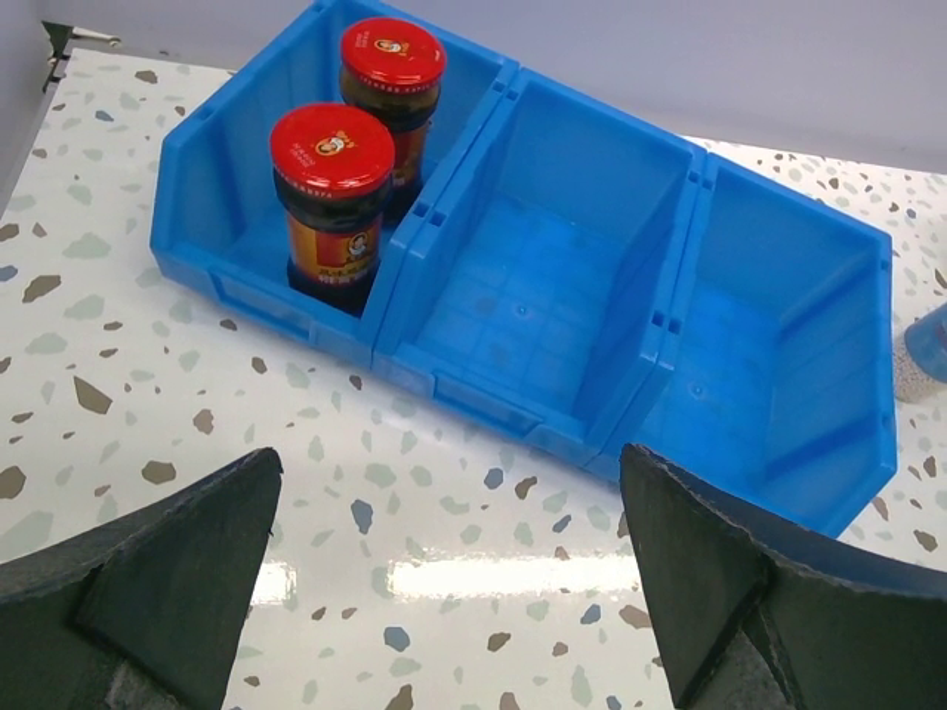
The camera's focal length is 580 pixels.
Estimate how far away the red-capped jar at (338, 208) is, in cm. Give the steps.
Actual size ≈ 5.4 cm
Opposite edges: (284, 208), (383, 208)
Size in pixels = 383 − 284 = 99 px
Depth = focal length × actual size ÷ size in pixels = 580 × 5.4 ÷ 99 = 31.6 cm
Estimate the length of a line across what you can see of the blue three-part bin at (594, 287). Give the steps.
Actual size ≈ 45.1 cm
Opposite edges: (201, 107), (892, 424)
Size in pixels = √((892 − 201)² + (424 − 107)²) = 760 px
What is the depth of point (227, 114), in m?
0.35
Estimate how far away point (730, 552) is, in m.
0.08
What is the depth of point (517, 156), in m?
0.47
